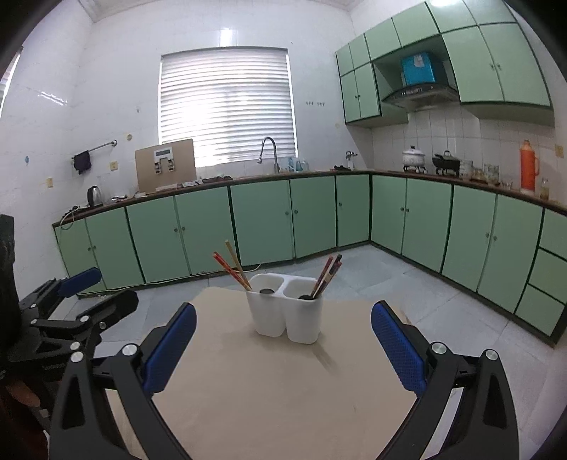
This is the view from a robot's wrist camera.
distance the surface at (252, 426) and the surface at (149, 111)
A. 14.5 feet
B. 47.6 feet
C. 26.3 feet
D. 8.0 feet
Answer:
D.
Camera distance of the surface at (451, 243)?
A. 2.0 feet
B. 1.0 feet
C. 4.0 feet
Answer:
C.
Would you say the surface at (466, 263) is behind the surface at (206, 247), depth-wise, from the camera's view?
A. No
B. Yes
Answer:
A.
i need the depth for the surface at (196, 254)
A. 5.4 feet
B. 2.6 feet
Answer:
A.
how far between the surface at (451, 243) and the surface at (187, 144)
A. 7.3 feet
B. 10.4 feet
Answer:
A.
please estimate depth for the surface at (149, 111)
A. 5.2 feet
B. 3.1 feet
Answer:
A.
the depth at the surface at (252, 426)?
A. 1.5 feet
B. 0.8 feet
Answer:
B.
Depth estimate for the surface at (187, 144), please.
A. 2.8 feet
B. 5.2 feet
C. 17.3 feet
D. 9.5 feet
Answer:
B.
